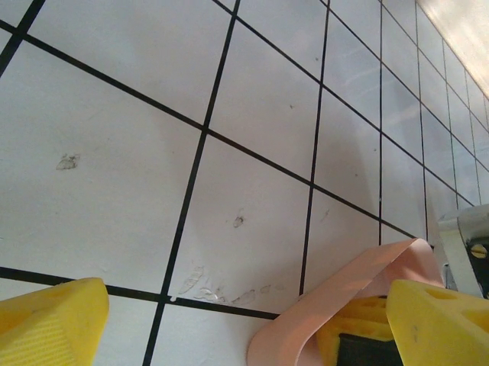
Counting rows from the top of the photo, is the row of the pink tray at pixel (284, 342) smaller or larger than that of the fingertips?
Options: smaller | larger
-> larger
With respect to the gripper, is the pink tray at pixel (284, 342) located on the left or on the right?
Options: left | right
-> right
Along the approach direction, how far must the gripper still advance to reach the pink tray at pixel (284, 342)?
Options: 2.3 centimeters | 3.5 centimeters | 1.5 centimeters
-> 3.5 centimeters
